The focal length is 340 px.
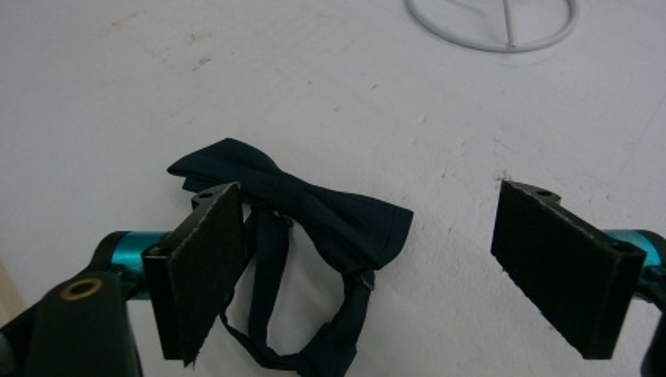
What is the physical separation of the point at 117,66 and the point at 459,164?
253 millimetres

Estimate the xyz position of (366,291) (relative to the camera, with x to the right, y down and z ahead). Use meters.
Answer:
(0.016, 0.046, 0.155)

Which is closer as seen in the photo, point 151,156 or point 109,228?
point 109,228

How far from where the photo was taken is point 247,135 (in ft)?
0.70

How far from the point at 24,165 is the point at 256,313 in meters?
0.18

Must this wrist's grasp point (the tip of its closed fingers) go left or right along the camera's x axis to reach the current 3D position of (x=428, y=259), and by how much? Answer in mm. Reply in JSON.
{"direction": "right", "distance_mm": 38}

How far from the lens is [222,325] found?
0.15m

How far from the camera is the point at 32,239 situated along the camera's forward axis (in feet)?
0.59

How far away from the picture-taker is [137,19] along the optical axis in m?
0.28

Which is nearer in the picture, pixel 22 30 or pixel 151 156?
pixel 151 156

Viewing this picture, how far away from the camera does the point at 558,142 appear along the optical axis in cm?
20.3

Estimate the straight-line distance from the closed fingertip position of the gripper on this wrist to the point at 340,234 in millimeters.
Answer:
48

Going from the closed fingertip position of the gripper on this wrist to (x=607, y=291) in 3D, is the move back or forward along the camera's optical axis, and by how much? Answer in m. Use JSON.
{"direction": "back", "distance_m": 0.046}

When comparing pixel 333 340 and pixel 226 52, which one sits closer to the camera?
pixel 333 340

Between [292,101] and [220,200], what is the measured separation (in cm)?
15.6

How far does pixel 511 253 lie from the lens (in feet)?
0.31

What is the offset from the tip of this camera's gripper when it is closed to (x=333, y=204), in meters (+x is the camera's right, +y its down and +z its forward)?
(-0.008, -0.001, 0.052)

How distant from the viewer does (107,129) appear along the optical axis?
220 mm

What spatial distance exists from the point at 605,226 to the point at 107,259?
8.44 inches

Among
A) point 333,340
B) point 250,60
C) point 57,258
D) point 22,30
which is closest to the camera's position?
point 333,340

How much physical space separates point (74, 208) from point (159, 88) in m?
0.10

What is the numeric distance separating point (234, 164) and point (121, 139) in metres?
0.09

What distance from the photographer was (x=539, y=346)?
0.479 feet

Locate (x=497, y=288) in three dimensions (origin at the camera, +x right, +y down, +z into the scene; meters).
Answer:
(0.078, 0.047, 0.159)

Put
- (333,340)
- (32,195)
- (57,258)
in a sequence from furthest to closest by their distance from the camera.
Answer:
1. (32,195)
2. (57,258)
3. (333,340)

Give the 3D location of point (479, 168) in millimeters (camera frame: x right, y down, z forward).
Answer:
(85, -12, 195)

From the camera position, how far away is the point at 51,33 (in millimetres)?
276
